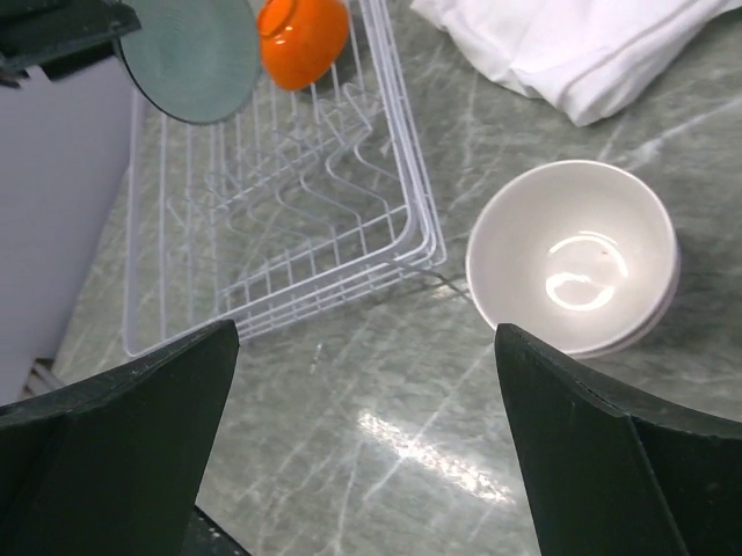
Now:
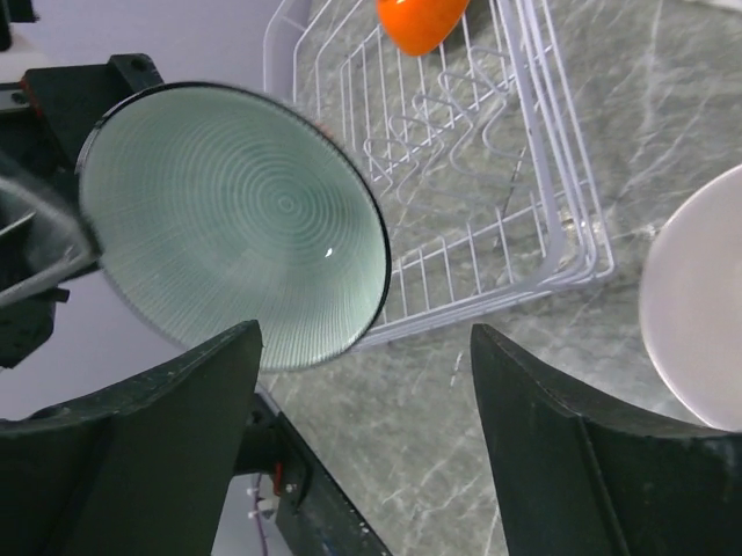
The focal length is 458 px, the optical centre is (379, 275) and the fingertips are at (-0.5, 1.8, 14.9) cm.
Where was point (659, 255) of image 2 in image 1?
[478, 231]
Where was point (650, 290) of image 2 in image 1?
[473, 254]
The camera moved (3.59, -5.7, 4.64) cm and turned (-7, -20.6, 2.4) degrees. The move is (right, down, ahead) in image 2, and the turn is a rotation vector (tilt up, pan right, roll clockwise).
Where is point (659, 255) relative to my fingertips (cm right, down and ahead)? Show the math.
Match in image 1: (478, 231)
Lens distortion: small
Without the rotation = (478, 231) rotated by (7, 20.6, -2.4) degrees = (675, 152)
Shift in y = 152 − 255 = -103 px
Pixels from centre = 152 − 275 = -123 px
Depth = (focal length × move down − pixels from centre × move ahead) / shift = (458 × (-5.7) − (-123) × 4.64) / (-103) = (-2610.6 − (-570.72)) / (-103) = -2039.88 / (-103) = 19.8 cm
Right of the camera = (x − centre x) × depth / focal length = (659 − 379) × 19.8 / 458 = 12.1 cm
Down from the camera = (y − centre y) × depth / focal length = (255 − 275) × 19.8 / 458 = -0.9 cm
Offset = (right, down, depth) − fingertips = (12.1, -0.9, 19.8) − (-0.5, 1.8, 14.9) = (12.6, -2.7, 4.9) cm
Between the fingers? no
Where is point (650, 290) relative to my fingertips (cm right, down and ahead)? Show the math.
Match in image 1: (473, 254)
Lens distortion: small
Without the rotation = (473, 254) rotated by (7, 20.6, -2.4) degrees = (668, 180)
Shift in y = 180 − 290 = -110 px
Pixels from centre = 180 − 275 = -95 px
Depth = (focal length × move down − pixels from centre × move ahead) / shift = (458 × (-5.7) − (-95) × 4.64) / (-110) = (-2610.6 − (-440.8)) / (-110) = -2169.8 / (-110) = 19.7 cm
Right of the camera ≈ 11.8 cm
Down from the camera ≈ 0.6 cm
Offset = (right, down, depth) − fingertips = (11.8, 0.6, 19.7) − (-0.5, 1.8, 14.9) = (12.3, -1.2, 4.8) cm
Between the fingers? no
